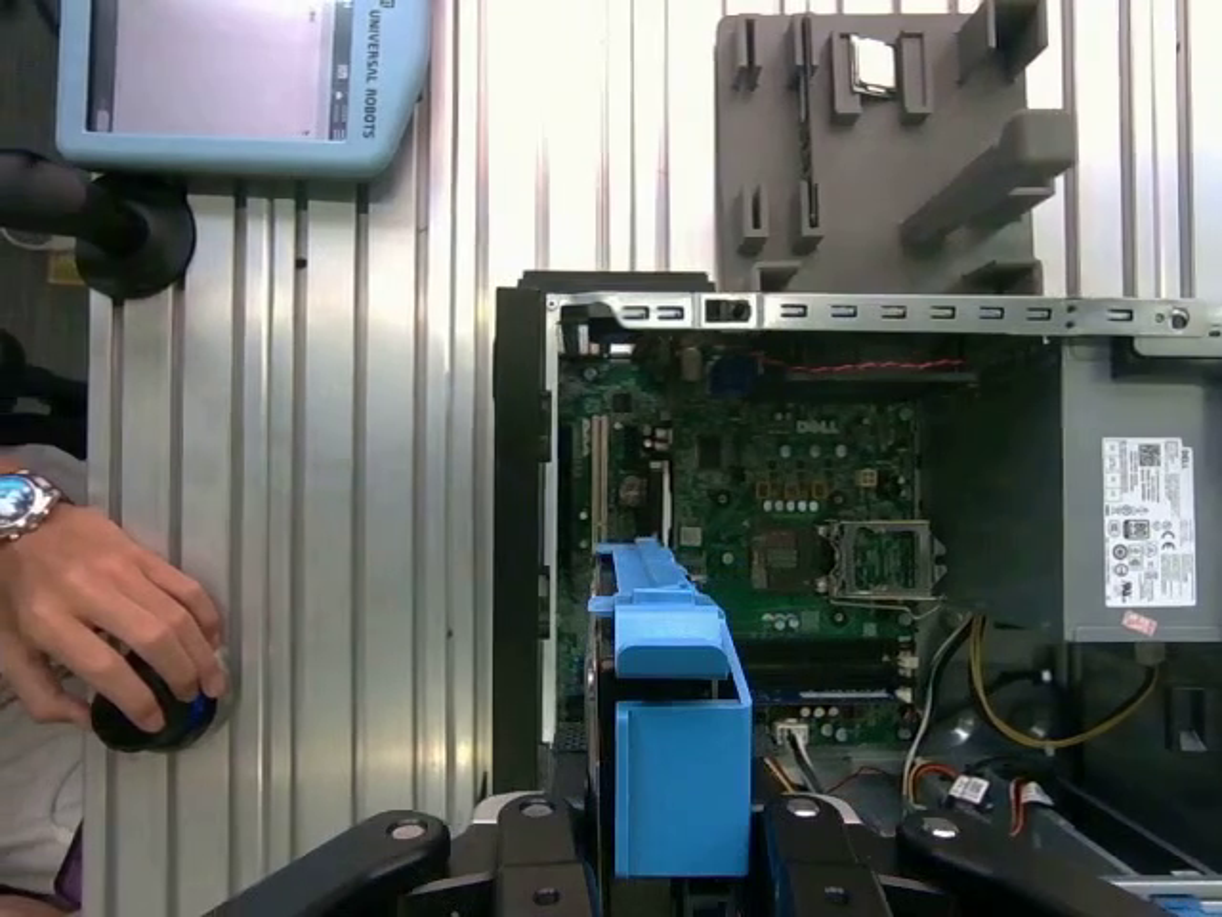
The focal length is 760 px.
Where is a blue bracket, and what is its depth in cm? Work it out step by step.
Position in the image: (680, 749)
Edge pixels: (617, 715), (752, 701)
Size in pixels = √((752 - 617)² + (715 - 701)²) = 136 px
Physical size ≈ 2.1 cm
Depth = focal length × physical size / size in pixels = 760 × 2.1 / 136 = 11.7 cm
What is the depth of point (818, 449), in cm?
47.7
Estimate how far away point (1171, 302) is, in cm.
33.4
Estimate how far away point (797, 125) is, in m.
0.50
